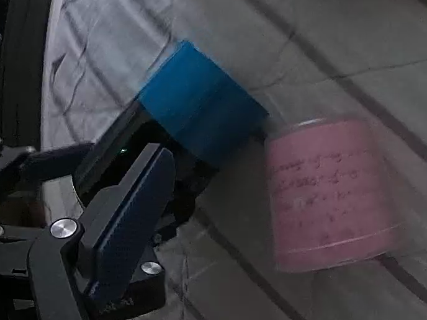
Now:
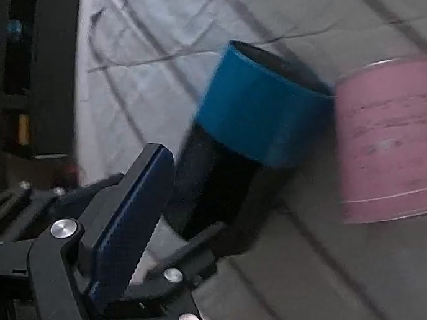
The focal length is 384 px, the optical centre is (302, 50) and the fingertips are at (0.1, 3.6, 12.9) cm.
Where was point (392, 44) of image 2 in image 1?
[333, 99]
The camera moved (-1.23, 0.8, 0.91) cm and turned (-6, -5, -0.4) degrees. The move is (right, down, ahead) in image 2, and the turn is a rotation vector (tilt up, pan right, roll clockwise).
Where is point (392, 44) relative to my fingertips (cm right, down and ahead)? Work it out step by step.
Match in image 1: (333, 99)
Lens distortion: too large to triangulate
Depth ≈ 20.5 cm
Right of the camera = (x − centre x) × depth ÷ focal length = (392 − 302) × 20.5 ÷ 384 = 4.8 cm
Down from the camera = (y − centre y) × depth ÷ focal length = (44 − 50) × 20.5 ÷ 384 = -0.3 cm
From the fingertips = (right, down, depth) − fingertips = (4.8, -0.3, 20.5) − (0.1, 3.6, 12.9) = (4.7, -3.9, 7.6) cm
If I closed now, would that point be between the fingertips? no
